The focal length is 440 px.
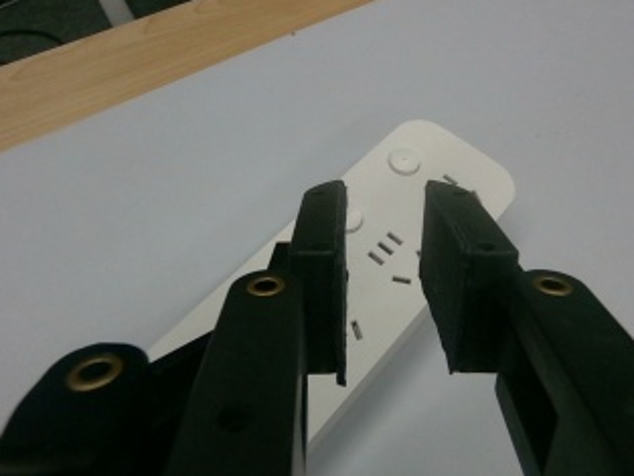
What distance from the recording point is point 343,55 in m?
0.296

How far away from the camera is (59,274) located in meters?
0.225

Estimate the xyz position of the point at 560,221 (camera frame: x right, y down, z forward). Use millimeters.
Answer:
(133, -9, 229)

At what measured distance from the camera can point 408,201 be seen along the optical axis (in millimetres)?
199

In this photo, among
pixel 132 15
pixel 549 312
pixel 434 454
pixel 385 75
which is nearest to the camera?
pixel 549 312

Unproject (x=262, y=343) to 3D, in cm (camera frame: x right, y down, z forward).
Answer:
(-0.8, 1.5, 6.5)

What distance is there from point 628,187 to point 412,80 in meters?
0.146

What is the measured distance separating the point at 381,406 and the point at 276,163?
5.59 inches

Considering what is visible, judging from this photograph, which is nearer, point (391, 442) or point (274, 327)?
point (274, 327)

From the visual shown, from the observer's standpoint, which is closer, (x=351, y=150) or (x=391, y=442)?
(x=391, y=442)

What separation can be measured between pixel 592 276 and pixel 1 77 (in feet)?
1.287

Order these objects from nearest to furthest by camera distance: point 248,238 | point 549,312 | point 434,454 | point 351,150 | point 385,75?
point 549,312
point 434,454
point 248,238
point 351,150
point 385,75

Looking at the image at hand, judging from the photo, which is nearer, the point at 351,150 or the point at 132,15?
the point at 351,150

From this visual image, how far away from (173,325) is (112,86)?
189mm

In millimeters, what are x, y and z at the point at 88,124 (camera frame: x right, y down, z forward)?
(-135, -67, 273)

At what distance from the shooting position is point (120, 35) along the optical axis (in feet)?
1.109

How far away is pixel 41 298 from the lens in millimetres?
220

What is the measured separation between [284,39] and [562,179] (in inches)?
8.00

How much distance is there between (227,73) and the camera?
0.290 m

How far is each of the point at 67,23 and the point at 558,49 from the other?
1538mm

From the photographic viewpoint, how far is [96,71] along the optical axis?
1.042 feet

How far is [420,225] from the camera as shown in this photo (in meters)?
0.193

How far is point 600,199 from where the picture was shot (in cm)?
23.5
